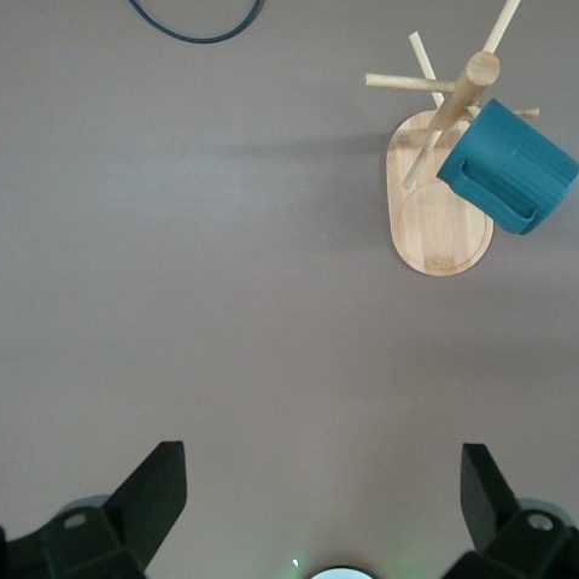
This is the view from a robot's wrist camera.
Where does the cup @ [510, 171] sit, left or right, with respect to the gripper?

I'm going with right.

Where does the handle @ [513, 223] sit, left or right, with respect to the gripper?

I'm going with right.

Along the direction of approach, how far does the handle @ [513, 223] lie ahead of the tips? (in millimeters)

Roughly 225mm.

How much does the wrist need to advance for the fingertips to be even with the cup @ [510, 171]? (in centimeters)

22.8cm or so.

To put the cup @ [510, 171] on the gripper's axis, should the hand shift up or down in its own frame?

To aim directly at the cup @ [510, 171], the end effector must shift, in its own frame, up.

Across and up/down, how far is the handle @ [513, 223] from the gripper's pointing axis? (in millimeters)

It's 141mm to the right and 101mm up in the gripper's frame.

